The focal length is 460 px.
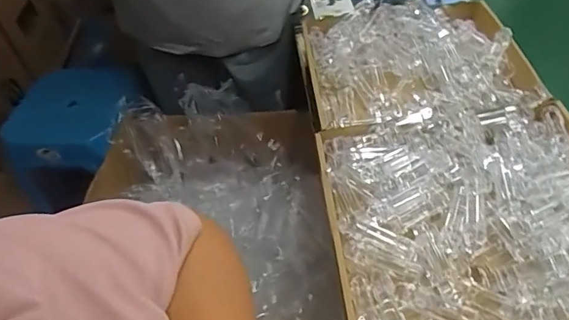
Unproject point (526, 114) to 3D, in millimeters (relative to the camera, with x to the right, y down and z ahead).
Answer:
(295, -55, 531)

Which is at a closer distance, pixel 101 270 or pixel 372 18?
pixel 101 270

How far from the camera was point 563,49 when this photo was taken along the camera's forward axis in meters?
1.192

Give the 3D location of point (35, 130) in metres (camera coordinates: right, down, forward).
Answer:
(-0.589, -0.068, 1.144)

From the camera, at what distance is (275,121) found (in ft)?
2.823

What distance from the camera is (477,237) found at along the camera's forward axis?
465 mm

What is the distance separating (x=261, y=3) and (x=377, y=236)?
52.9 cm

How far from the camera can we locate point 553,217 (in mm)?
439

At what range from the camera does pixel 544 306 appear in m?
0.396

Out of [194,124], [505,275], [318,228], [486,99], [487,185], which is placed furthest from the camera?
[194,124]

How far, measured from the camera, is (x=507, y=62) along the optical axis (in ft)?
2.105

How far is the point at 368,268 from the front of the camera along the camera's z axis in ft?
1.516

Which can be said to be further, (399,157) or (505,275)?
(399,157)

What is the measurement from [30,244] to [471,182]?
0.412 meters

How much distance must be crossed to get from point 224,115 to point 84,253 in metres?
0.575

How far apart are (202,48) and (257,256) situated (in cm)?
40.9

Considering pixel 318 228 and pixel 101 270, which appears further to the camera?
pixel 318 228

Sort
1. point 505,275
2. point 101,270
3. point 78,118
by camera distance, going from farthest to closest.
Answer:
point 78,118 → point 505,275 → point 101,270

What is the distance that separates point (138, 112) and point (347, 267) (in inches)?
20.26

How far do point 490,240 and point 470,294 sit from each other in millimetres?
76

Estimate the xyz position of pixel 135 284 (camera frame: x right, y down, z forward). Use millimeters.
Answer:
(-92, 78, 291)

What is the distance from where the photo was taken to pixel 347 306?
16.82 inches

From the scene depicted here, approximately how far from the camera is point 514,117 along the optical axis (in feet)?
1.730
